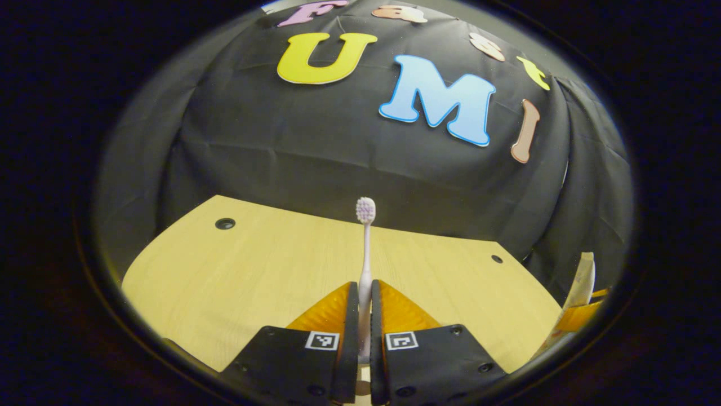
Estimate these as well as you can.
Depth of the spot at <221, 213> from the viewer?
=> approximately 40 centimetres
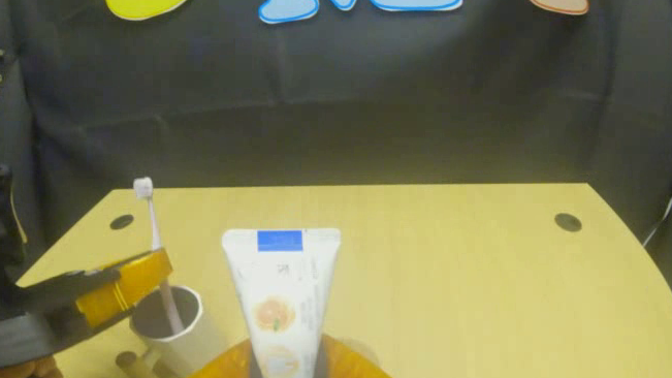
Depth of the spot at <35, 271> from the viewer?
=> approximately 42 centimetres
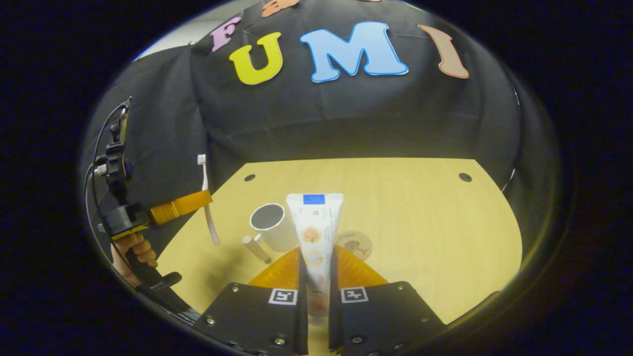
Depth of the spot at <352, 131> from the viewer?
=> approximately 55 centimetres
